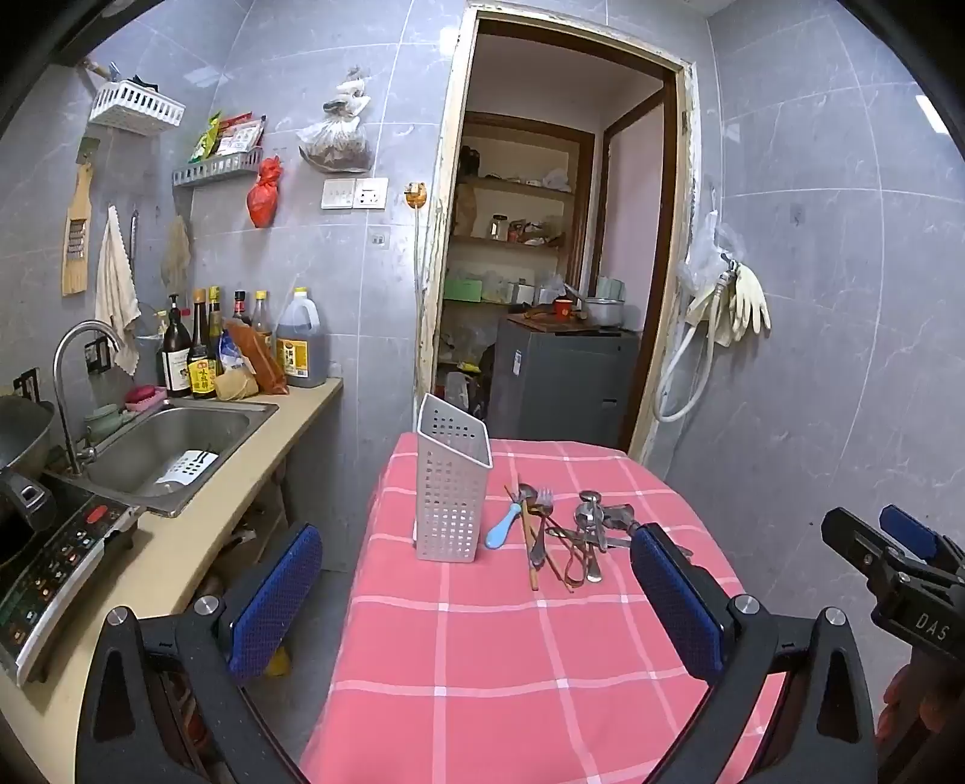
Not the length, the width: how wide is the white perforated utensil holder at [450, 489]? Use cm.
around 7.8 cm
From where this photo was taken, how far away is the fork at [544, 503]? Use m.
around 0.559 m
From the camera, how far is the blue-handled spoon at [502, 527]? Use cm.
around 49.4 cm
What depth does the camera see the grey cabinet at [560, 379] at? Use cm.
around 173.6 cm
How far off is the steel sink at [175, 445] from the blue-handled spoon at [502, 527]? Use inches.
around 32.3 in
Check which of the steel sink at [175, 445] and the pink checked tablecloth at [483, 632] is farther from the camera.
the steel sink
